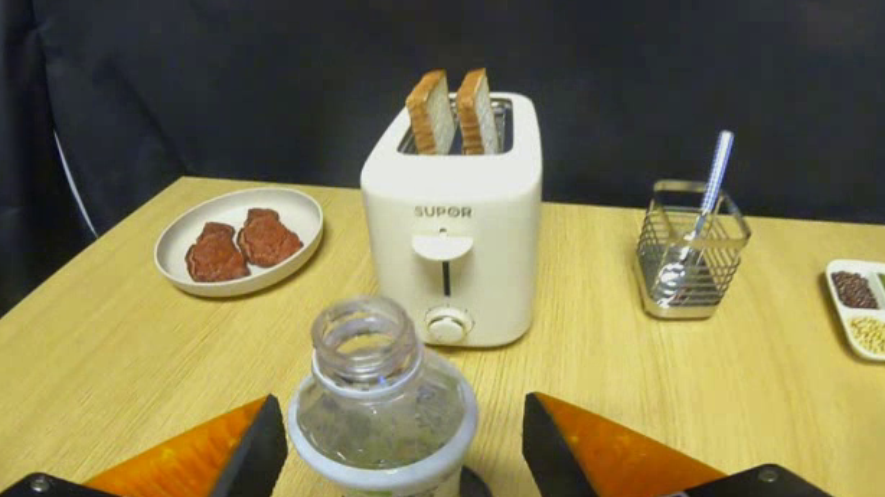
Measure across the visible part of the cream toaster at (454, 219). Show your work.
Physical span ≈ 10.9 cm
Opposite edges: (366, 219), (538, 219)
Apparent span = 538 − 366 = 172 px
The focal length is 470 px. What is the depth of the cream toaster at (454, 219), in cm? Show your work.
Distance = focal length × physical span / apparent span = 470 × 10.9 / 172 = 29.8 cm
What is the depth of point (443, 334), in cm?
32.9
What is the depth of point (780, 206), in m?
0.459
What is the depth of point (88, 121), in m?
0.828
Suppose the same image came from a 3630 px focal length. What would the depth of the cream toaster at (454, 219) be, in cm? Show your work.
Distance = focal length × physical span / apparent span = 3630 × 10.9 / 172 = 230.0 cm
